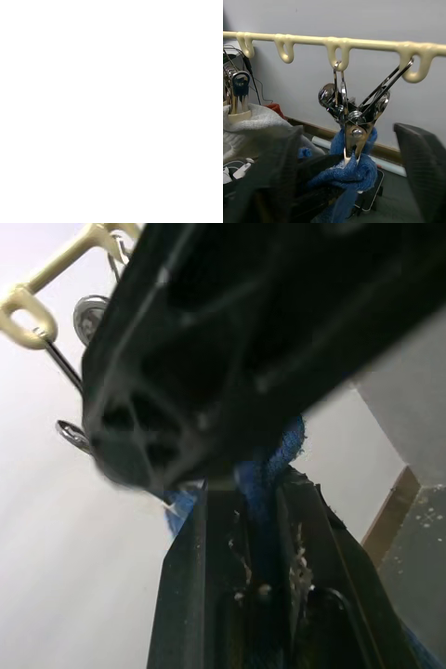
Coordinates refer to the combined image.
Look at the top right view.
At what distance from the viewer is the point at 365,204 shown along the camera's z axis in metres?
0.833

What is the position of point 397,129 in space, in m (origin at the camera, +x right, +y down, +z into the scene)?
(0.037, 0.011, 0.107)

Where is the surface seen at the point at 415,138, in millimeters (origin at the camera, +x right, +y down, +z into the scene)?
(38, 12, 86)

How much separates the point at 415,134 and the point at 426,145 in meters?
0.011

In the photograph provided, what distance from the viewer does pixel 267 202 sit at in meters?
0.068

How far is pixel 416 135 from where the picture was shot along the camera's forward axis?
0.280ft

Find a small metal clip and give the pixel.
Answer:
(352,112)

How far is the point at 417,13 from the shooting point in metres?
0.629

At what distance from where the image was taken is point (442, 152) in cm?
7.3

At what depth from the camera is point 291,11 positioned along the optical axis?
0.799 meters

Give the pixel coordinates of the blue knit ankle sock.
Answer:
[347,167]

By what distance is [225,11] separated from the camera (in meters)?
0.914

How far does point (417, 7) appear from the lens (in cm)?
61.8
